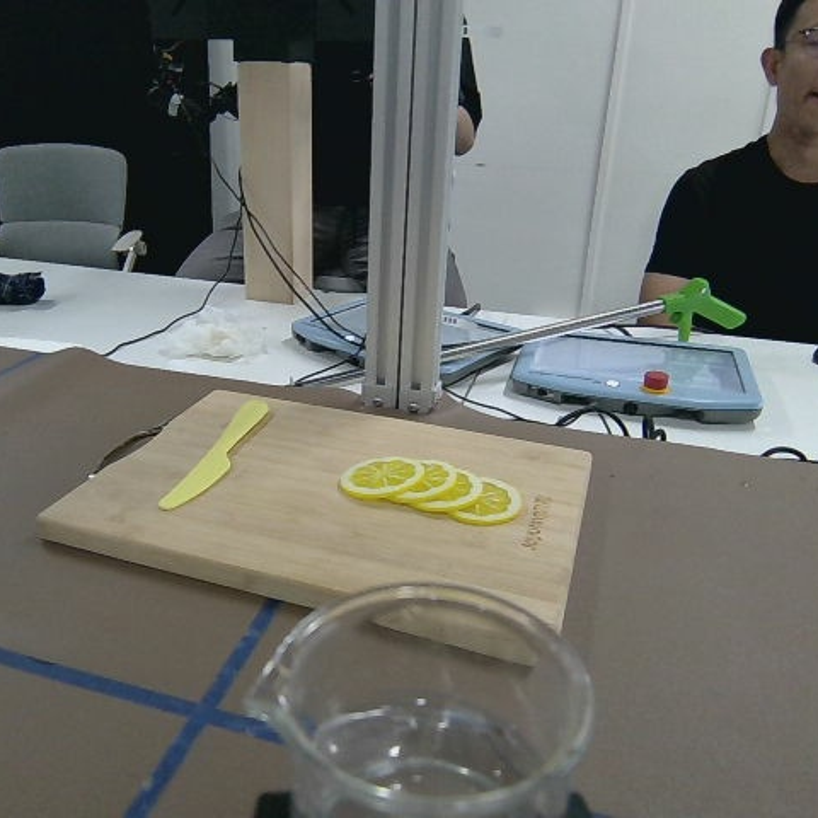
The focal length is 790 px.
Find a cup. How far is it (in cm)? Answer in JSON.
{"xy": [421, 725], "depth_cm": 14.7}
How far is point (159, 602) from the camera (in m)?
0.458
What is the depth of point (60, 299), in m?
1.394
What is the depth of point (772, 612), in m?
0.461
